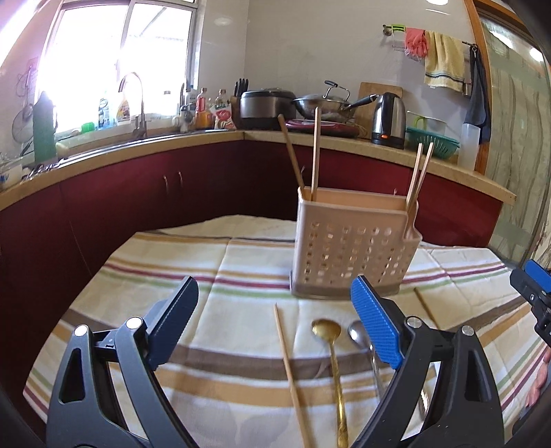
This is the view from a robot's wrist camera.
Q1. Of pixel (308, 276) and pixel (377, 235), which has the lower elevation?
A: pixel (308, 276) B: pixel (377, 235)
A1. A

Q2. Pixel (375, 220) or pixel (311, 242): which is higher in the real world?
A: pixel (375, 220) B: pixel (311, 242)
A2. A

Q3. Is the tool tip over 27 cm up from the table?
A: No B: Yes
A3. A

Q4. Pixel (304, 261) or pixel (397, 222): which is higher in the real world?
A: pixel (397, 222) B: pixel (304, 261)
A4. A

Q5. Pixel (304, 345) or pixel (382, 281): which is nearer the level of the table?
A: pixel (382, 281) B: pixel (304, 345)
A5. B

